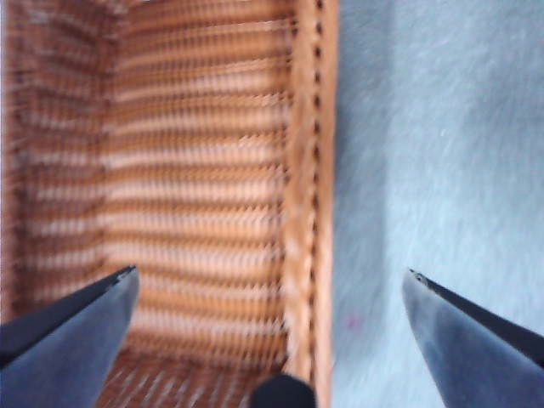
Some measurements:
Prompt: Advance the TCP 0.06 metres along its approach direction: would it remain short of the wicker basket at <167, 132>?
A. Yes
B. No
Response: A

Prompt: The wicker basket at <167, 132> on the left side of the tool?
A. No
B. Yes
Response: B

